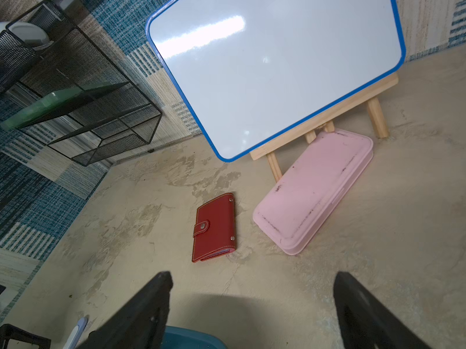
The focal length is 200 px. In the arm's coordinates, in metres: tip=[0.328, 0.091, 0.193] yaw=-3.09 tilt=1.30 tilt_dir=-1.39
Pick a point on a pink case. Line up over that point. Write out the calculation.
Pink case: pixel (293, 210)
Spot straight below the gripper: (325, 343)
Offset right in the picture ≈ -0.003 m
Offset up in the picture ≈ 0.134 m
Picture right, in the arm's axes = (cos(yaw), sin(yaw)) = (cos(-3.09), sin(-3.09)) = (-0.999, -0.052)
Picture up, in the arm's axes = (-sin(yaw), cos(yaw)) = (0.052, -0.999)
Move = offset right * picture right + offset up * picture up = -0.003 * (-0.999, -0.052) + 0.134 * (0.052, -0.999) = (0.010, -0.134) m
Target = tip + move = (0.328, 0.091) + (0.010, -0.134) = (0.338, -0.043) m
Distance to move = sqrt(0.010^2 + (-0.134)^2) = 0.134 m
Already lined up (within 0.02 m)? 0.134 >= 0.02, so no
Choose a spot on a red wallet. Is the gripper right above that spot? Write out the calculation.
Red wallet: pixel (213, 229)
Spot straight below the gripper: (325, 343)
Offset right in the picture ≈ -0.148 m
Offset up in the picture ≈ 0.149 m
Picture right, in the arm's axes = (cos(yaw), sin(yaw)) = (cos(-3.09), sin(-3.09)) = (-0.999, -0.052)
Picture up, in the arm's axes = (-sin(yaw), cos(yaw)) = (0.052, -0.999)
Move = offset right * picture right + offset up * picture up = -0.148 * (-0.999, -0.052) + 0.149 * (0.052, -0.999) = (0.156, -0.141) m
Target = tip + move = (0.328, 0.091) + (0.156, -0.141) = (0.484, -0.050) m
Distance to move = sqrt(0.156^2 + (-0.141)^2) = 0.210 m
Lined up (within 0.02 m)? 0.210 >= 0.02, so no
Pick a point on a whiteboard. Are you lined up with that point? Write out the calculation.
Whiteboard: pixel (262, 62)
Spot straight below the gripper: (325, 343)
Offset right in the picture ≈ 0.018 m, ignoring height (the point only appears left of the landing spot because of the viewpoint)
Offset up in the picture ≈ 0.261 m
Picture right, in the arm's axes = (cos(yaw), sin(yaw)) = (cos(-3.09), sin(-3.09)) = (-0.999, -0.052)
Picture up, in the arm's axes = (-sin(yaw), cos(yaw)) = (0.052, -0.999)
Move = offset right * picture right + offset up * picture up = 0.018 * (-0.999, -0.052) + 0.261 * (0.052, -0.999) = (-0.004, -0.262) m
Target = tip + move = (0.328, 0.091) + (-0.004, -0.262) = (0.324, -0.171) m
Distance to move = sqrt((-0.004)^2 + (-0.262)^2) = 0.262 m
Lined up (within 0.02 m)? 0.262 >= 0.02, so no
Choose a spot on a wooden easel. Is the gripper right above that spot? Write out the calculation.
Wooden easel: pixel (367, 95)
Spot straight below the gripper: (325, 343)
Offset right in the picture ≈ 0.136 m
Offset up in the picture ≈ 0.233 m
Picture right, in the arm's axes = (cos(yaw), sin(yaw)) = (cos(-3.09), sin(-3.09)) = (-0.999, -0.052)
Picture up, in the arm's axes = (-sin(yaw), cos(yaw)) = (0.052, -0.999)
Move = offset right * picture right + offset up * picture up = 0.136 * (-0.999, -0.052) + 0.233 * (0.052, -0.999) = (-0.124, -0.240) m
Target = tip + move = (0.328, 0.091) + (-0.124, -0.240) = (0.204, -0.149) m
Distance to move = sqrt((-0.124)^2 + (-0.240)^2) = 0.270 m
Lined up (within 0.02 m)? 0.270 >= 0.02, so no
